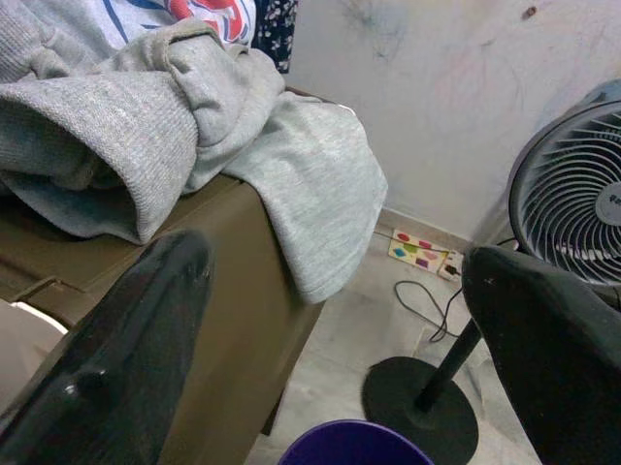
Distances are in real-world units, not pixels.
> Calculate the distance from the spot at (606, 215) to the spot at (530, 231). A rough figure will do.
about 10 centimeters
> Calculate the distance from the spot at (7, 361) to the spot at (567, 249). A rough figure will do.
about 65 centimeters
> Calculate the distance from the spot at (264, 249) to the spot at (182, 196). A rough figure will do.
about 7 centimeters
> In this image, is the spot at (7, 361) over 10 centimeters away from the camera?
yes
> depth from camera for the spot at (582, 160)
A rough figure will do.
about 53 centimeters
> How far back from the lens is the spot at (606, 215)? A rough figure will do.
about 54 centimeters
